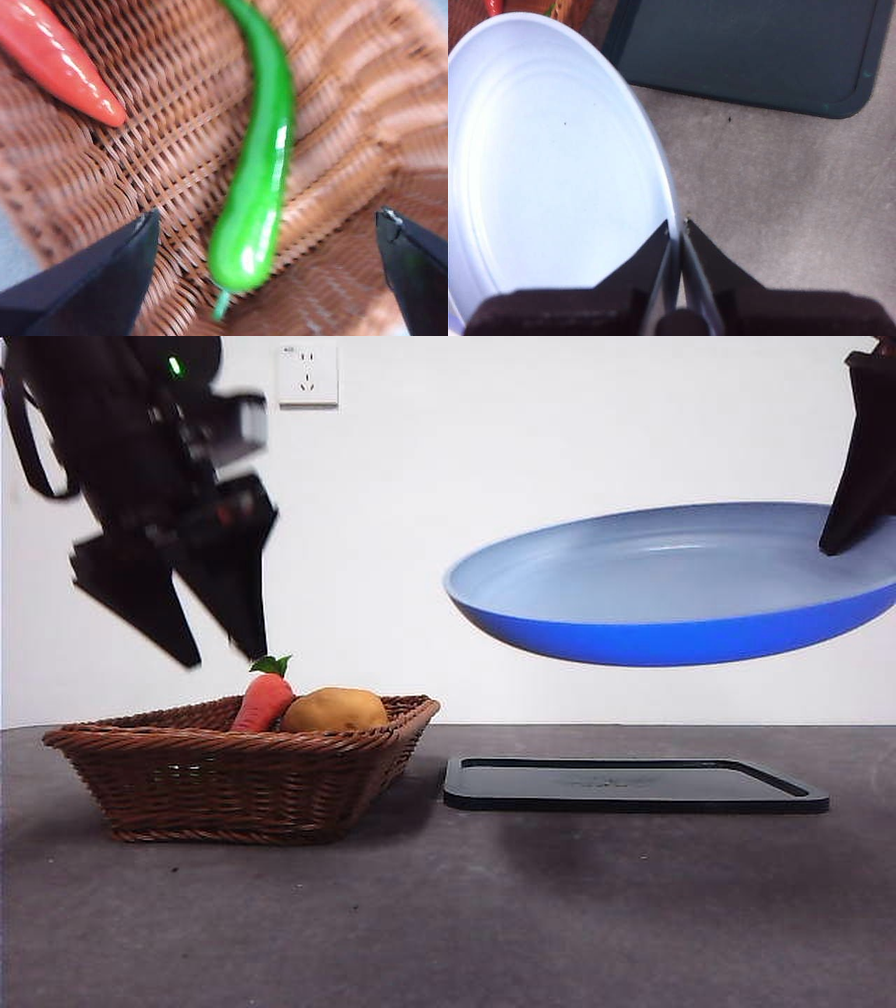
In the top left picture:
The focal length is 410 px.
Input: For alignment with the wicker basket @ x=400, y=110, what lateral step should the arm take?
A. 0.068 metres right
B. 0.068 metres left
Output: A
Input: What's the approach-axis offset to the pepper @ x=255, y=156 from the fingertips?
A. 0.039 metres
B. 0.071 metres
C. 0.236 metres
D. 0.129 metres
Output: B
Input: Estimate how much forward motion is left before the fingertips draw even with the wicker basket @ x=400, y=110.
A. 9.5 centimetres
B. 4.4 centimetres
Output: A
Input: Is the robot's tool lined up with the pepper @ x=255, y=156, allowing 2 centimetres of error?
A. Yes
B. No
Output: A
